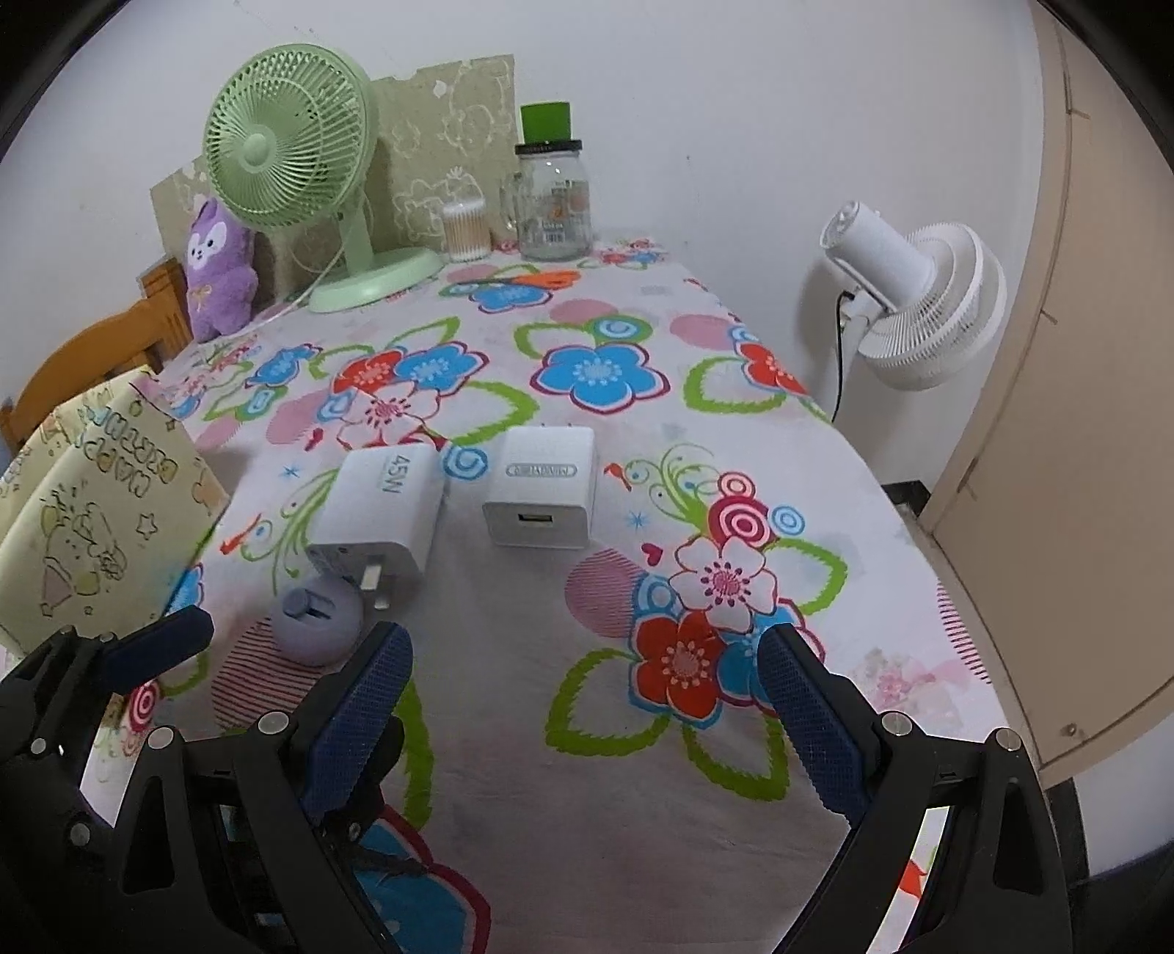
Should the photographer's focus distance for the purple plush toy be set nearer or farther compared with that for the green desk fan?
farther
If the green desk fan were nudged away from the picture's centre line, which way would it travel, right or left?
left
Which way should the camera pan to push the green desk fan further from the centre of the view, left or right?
right
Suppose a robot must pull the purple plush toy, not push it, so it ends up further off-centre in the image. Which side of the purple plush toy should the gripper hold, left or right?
left
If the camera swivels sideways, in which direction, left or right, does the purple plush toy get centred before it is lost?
left
